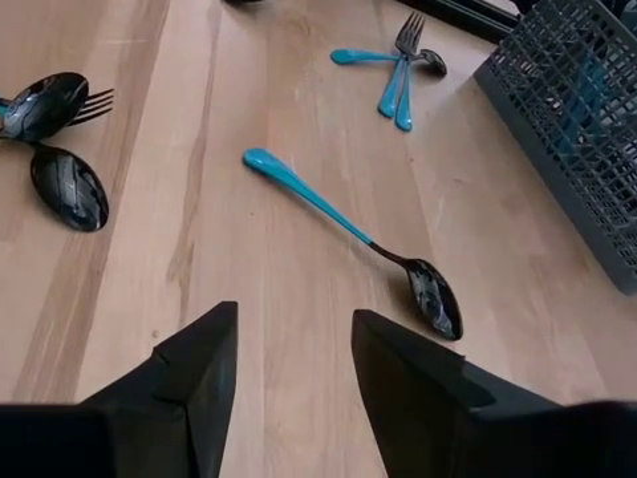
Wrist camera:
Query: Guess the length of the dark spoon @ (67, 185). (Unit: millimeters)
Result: In the real world, the longest dimension of the dark spoon @ (67, 185) is about 55 millimeters.
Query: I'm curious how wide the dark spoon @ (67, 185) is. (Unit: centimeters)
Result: The span of the dark spoon @ (67, 185) from edge to edge is 3.2 centimeters.
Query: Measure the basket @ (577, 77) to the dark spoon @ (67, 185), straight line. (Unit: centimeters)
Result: Straight-line distance, the basket @ (577, 77) to the dark spoon @ (67, 185): 48.5 centimeters.
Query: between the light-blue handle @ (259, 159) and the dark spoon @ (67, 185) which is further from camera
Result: Given the light-blue handle @ (259, 159) and the dark spoon @ (67, 185), the farther one from the lens is the light-blue handle.
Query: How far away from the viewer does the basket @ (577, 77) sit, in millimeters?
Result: The basket @ (577, 77) sits 427 millimeters from the camera.
